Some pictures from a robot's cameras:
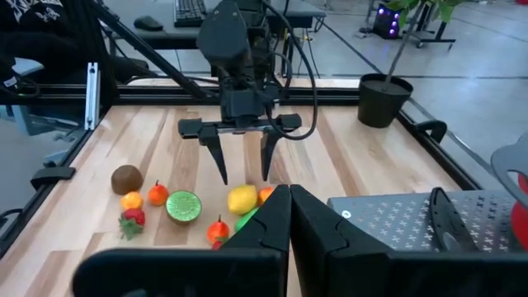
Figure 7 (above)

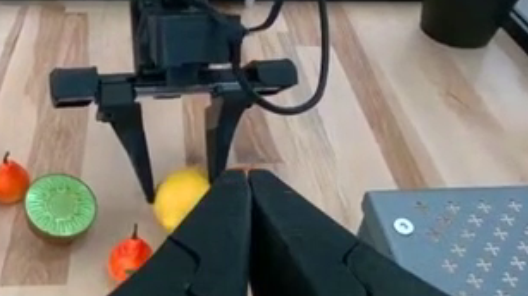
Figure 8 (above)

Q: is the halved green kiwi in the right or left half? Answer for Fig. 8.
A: left
